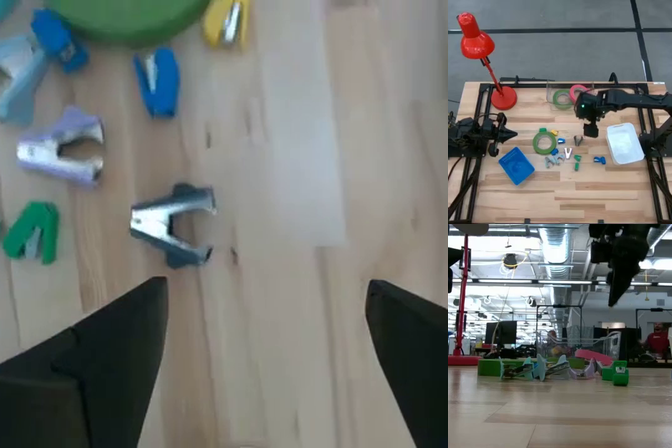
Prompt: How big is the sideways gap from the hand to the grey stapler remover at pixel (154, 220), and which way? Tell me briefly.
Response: Maybe 5.7 cm left.

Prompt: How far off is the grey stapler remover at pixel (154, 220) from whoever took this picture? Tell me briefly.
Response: Roughly 24.5 cm.

